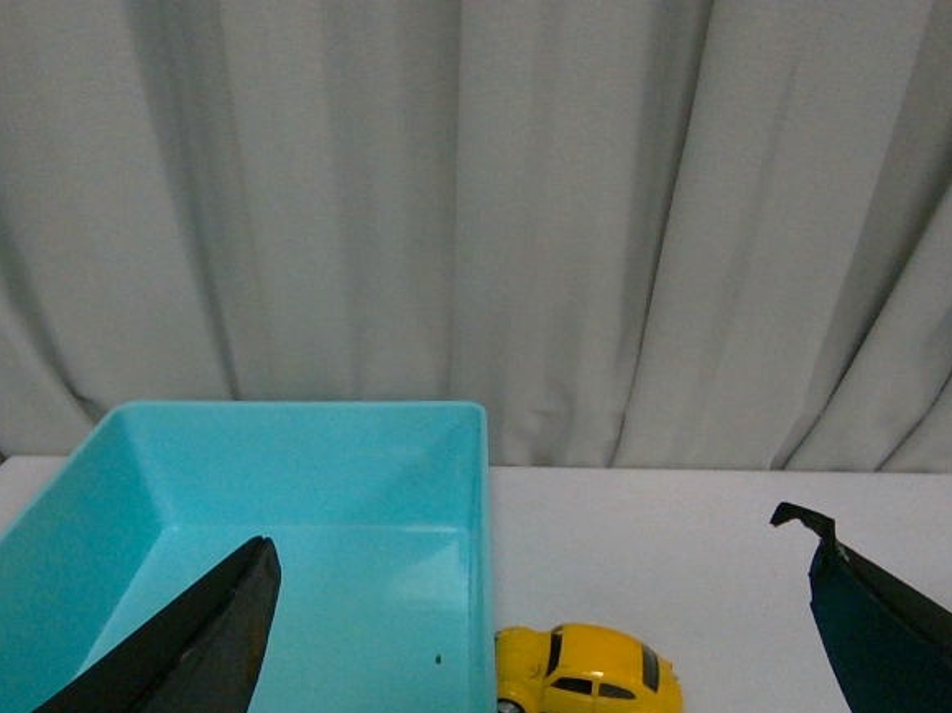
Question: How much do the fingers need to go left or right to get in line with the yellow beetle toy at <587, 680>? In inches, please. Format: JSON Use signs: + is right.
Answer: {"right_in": 2.0}

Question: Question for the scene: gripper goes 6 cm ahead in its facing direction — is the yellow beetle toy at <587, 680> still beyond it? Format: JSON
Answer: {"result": true}

